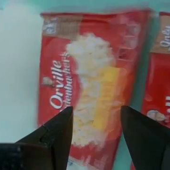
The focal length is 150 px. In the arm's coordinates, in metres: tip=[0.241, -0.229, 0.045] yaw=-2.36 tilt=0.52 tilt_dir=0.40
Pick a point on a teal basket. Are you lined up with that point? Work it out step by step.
Teal basket: at (10, 71)
Going straight down, the gripper lands at: (108, 102)
Error right in the image ≈ -0.149 m
Error up in the image ≈ 0.021 m
Image right, in the arm's axes = (cos(yaw), sin(yaw)) = (cos(-2.36), sin(-2.36)) = (-0.710, -0.704)
Image up, in the arm's axes = (-sin(yaw), cos(yaw)) = (0.704, -0.710)
Move = error right * image right + error up * image up = -0.149 * (-0.710, -0.704) + 0.021 * (0.704, -0.710) = (0.121, 0.090) m
New position = tip + move = (0.241, -0.229) + (0.121, 0.090) = (0.362, -0.139) m
Length of the move = sqrt(0.121^2 + 0.090^2) = 0.151 m
Lined up (within 0.02 m)? 0.151 >= 0.02, so no
